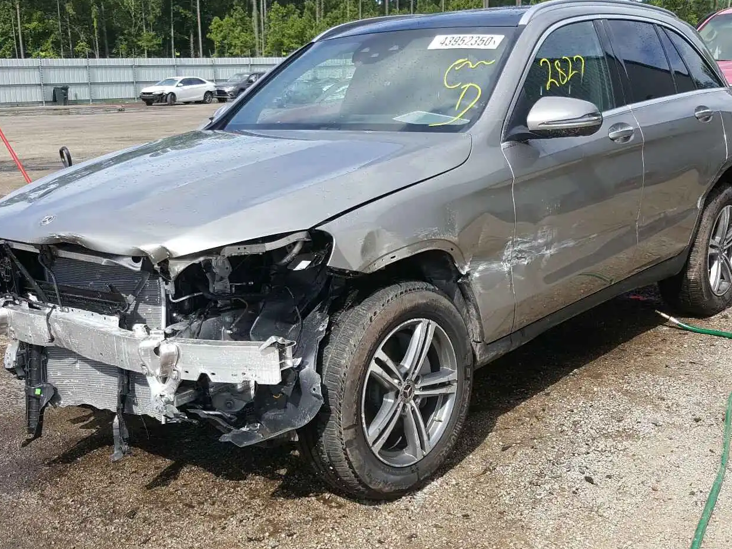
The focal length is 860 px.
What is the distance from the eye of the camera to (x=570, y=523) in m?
3.23

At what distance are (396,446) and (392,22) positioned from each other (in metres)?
2.30

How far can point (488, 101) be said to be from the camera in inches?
148

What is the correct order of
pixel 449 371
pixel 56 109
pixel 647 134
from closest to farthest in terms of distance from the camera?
pixel 449 371
pixel 647 134
pixel 56 109

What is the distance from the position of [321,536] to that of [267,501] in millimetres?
351

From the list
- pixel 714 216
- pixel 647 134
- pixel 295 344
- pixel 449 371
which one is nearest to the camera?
pixel 295 344

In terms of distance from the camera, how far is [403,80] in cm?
406

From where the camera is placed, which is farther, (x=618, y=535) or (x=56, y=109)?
(x=56, y=109)

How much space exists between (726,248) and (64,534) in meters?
4.42

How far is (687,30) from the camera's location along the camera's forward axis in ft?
18.0

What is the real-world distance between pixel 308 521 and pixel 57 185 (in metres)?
1.73

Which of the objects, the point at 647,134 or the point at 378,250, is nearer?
the point at 378,250

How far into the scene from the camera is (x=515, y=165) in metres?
3.71

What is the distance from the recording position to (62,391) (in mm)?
3345

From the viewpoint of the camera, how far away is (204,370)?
2.88 m

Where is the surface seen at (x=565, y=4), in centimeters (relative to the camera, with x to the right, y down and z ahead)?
(101, -137, 440)

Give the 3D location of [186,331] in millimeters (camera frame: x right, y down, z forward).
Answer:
(-628, 198, 2966)

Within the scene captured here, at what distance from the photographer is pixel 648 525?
3.20 meters

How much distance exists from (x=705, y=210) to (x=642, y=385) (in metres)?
1.37

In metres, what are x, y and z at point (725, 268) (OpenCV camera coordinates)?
(2.34, -0.04, 5.69)

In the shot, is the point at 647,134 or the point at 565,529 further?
the point at 647,134

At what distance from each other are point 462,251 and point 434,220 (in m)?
0.24

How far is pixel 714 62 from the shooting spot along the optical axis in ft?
18.6
